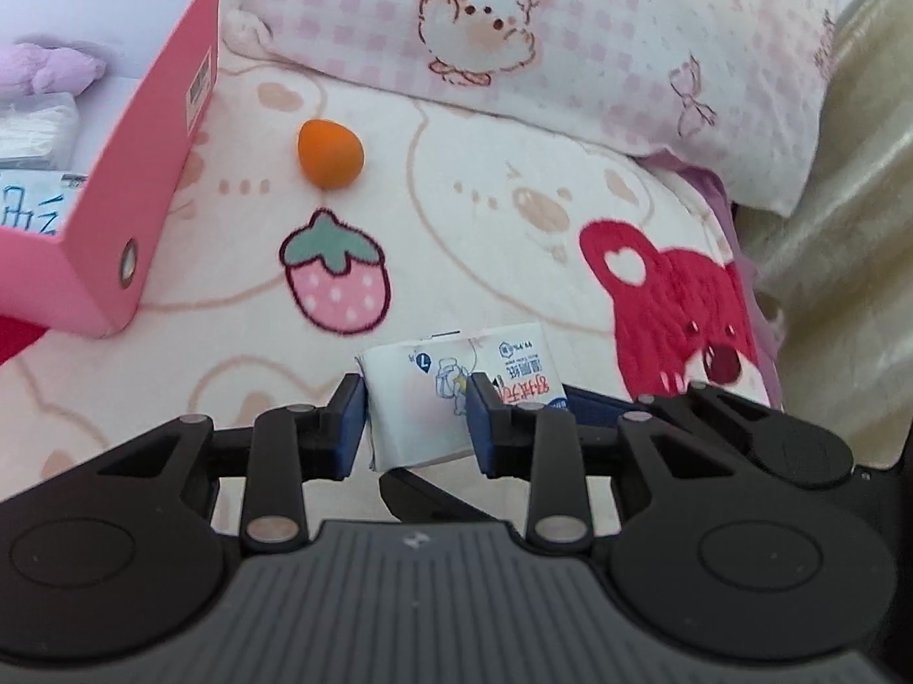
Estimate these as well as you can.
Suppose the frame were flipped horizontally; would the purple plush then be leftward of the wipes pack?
no

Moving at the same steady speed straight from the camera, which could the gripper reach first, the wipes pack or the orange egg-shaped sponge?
the wipes pack

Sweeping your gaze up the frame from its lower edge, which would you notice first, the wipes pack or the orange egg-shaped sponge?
the wipes pack

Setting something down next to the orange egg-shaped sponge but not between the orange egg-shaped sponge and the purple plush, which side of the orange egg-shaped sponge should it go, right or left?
right

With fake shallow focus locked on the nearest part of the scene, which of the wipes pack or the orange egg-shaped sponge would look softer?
the orange egg-shaped sponge

